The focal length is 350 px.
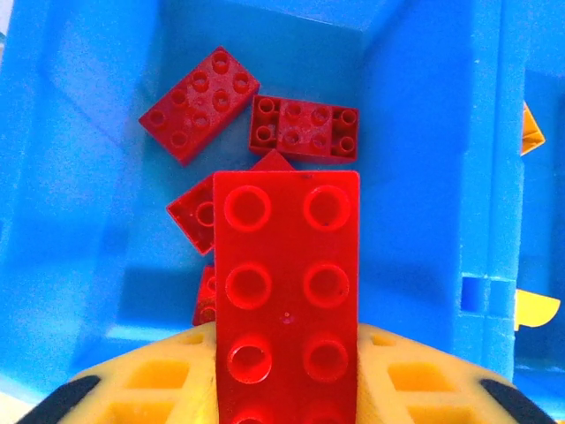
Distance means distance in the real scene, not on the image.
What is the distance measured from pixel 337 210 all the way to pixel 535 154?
0.24m

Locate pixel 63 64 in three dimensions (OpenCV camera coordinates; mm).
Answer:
(-68, -46, 106)

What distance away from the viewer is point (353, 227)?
0.07 metres

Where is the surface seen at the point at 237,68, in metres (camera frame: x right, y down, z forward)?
(-0.025, -0.081, 0.194)

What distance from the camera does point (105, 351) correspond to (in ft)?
0.53

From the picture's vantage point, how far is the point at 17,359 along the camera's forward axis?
101 millimetres

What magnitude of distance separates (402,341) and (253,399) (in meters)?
0.04

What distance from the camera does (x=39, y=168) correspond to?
0.329 ft

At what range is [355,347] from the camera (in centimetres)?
7.5

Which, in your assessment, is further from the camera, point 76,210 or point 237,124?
point 237,124

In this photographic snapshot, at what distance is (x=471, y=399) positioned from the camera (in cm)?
5.6

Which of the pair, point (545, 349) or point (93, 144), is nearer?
point (93, 144)

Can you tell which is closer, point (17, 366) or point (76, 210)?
point (17, 366)

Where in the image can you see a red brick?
(287, 283)

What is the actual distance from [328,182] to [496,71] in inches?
3.53

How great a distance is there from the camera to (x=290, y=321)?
7.3 cm

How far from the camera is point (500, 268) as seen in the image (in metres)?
0.11

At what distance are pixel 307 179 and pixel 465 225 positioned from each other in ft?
0.22
